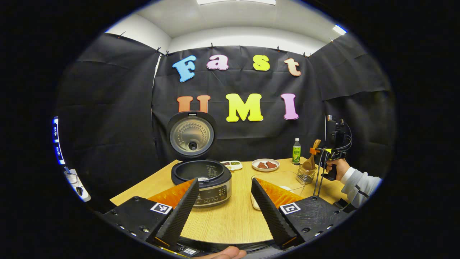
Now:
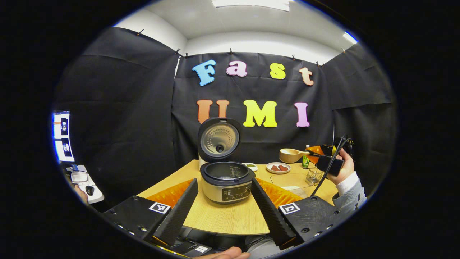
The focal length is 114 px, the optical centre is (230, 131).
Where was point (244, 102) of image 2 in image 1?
[226, 96]
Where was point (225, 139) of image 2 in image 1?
[197, 135]
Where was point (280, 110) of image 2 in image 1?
[265, 103]
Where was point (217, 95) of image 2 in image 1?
[198, 91]
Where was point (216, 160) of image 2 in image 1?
[190, 159]
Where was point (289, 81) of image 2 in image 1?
[274, 73]
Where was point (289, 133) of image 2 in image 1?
[277, 127]
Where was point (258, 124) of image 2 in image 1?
[243, 118]
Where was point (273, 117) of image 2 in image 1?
[258, 110]
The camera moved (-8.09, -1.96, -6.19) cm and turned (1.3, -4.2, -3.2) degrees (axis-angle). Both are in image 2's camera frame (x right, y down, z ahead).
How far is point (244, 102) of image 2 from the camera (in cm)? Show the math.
Same point in image 1: (226, 96)
Lens distortion: too large to triangulate
Depth by eye ≈ 108.0 cm
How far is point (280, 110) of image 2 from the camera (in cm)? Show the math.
Same point in image 1: (265, 103)
Lens distortion: too large to triangulate
Depth by eye ≈ 106.6 cm
